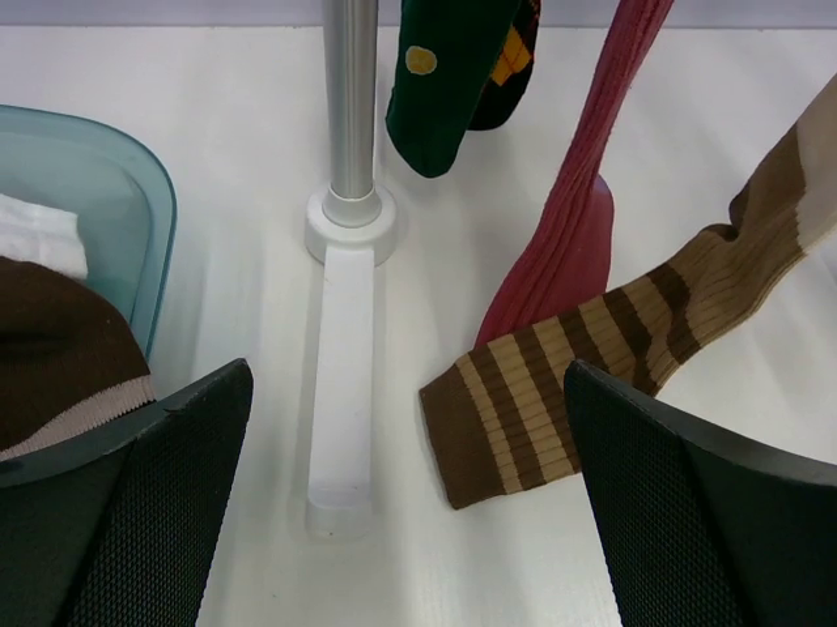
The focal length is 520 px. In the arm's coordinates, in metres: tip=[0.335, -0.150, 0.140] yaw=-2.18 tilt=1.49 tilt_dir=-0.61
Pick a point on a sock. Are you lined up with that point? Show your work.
Sock: pixel (495, 414)
Where the gripper would land if lowered vertically: (397, 497)
Offset right in the picture ≈ 0.046 m
Offset up in the picture ≈ 0.032 m
Picture right, in the arm's axes = (cos(yaw), sin(yaw)) = (cos(-2.18), sin(-2.18)) = (-0.572, -0.820)
Picture up, in the arm's axes = (-sin(yaw), cos(yaw)) = (0.820, -0.572)
Move = offset right × picture right + offset up × picture up = 0.046 × (-0.572, -0.820) + 0.032 × (0.820, -0.572) = (0.000, -0.056) m
Goal = tip + move = (0.335, -0.150) + (0.000, -0.056) = (0.335, -0.206) m
Length of the move = √(0.000² + (-0.056)²) = 0.056 m
Lined up (within 0.02 m)? 0.056 ≥ 0.02, so no
